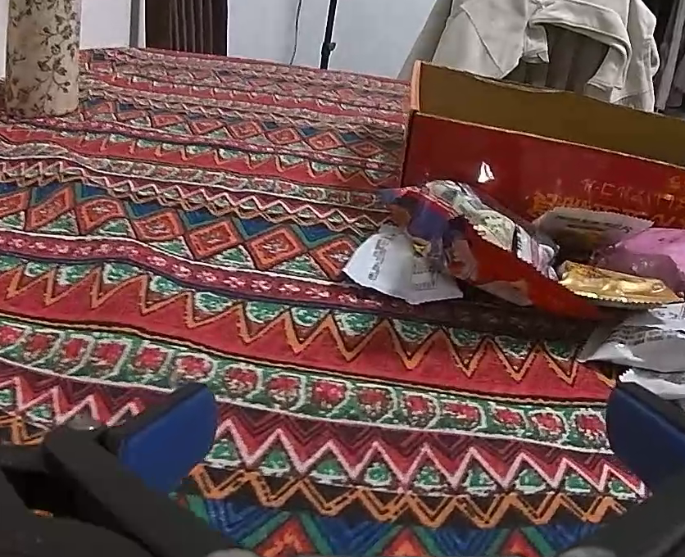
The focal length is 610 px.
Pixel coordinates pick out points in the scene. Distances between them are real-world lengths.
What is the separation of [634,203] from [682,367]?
16.0 cm

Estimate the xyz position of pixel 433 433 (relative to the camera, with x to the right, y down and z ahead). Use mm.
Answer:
(33, 58, 222)

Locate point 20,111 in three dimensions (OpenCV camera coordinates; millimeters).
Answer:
(-298, -144, 489)

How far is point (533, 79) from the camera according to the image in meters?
1.316

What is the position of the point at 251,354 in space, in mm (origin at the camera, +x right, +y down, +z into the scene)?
(-38, 32, 256)

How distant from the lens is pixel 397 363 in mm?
263

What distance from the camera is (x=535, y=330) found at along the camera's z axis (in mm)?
299

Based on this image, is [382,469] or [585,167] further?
[585,167]

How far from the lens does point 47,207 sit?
344 millimetres

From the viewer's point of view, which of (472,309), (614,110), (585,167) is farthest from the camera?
(614,110)

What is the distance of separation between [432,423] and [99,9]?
31.96 inches

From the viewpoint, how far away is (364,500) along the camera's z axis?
194mm

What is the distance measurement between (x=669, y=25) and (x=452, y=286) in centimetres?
335.6

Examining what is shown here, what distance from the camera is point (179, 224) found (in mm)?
351

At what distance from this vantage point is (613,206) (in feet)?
1.242

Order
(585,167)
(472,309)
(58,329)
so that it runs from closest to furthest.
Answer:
(58,329)
(472,309)
(585,167)

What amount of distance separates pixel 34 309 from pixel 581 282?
26.0cm

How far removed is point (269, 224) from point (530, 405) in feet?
0.627

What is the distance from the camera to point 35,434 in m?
0.196

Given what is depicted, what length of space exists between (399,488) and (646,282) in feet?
0.569

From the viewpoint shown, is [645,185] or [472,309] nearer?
[472,309]

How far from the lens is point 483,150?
374 mm

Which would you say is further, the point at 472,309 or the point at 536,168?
the point at 536,168
